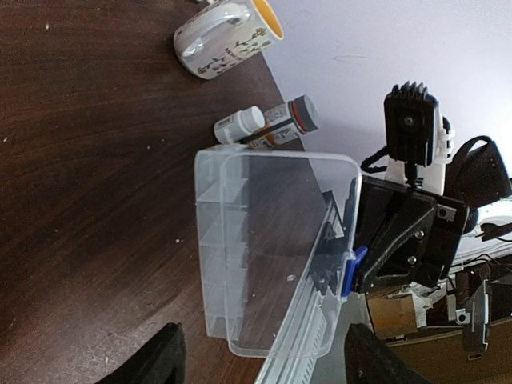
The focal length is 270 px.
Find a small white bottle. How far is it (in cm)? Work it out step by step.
Pixel: (241, 124)
Opposite edges: (216, 137), (262, 113)
Apparent size = √((262 − 216)² + (137 − 113)²) = 52 px
Actual size ≈ 6.4 cm
Distance = focal length × actual size / apparent size = 270 × 6.4 / 52 = 33.2 cm
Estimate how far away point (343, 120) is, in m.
0.637
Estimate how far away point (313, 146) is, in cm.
68.7
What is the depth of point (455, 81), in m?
0.495
